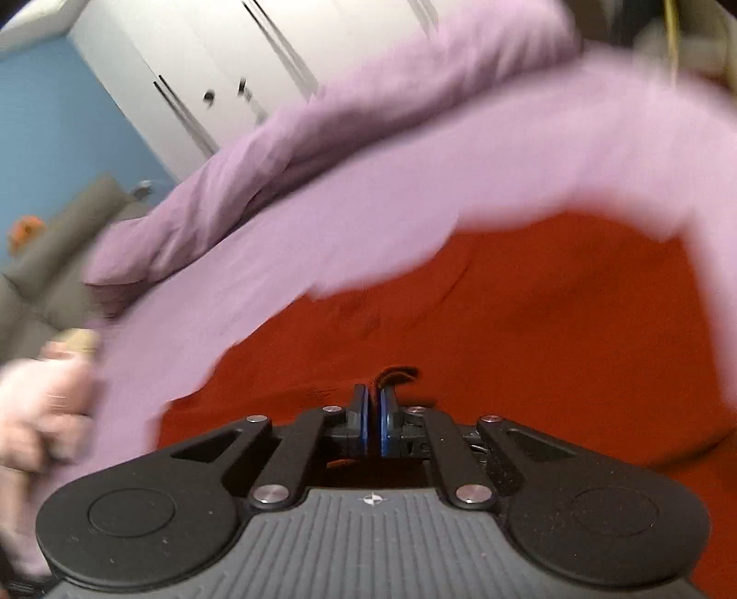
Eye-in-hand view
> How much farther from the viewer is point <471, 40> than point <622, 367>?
14.9 inches more distance.
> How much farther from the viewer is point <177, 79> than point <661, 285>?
55.2 inches more distance.
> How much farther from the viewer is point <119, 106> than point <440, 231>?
51.1 inches more distance.
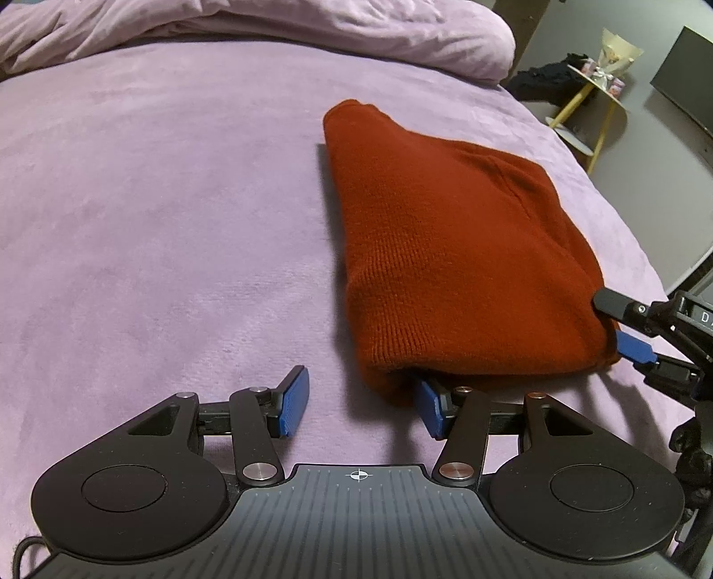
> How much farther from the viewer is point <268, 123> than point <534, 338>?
6.0 inches more distance.
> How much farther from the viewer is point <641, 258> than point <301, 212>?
5.8 inches more distance.
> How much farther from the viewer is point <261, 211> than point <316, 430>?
3.1 inches more distance.
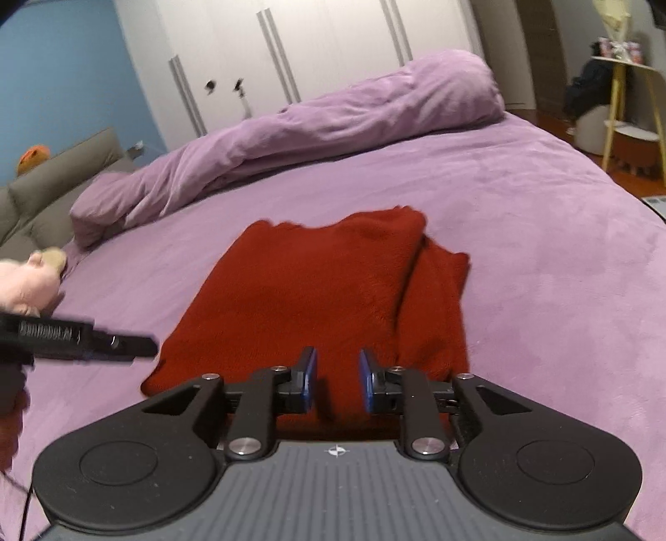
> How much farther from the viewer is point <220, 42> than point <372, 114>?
35.9 inches more distance.
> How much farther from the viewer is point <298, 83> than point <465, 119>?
44.7 inches more distance.
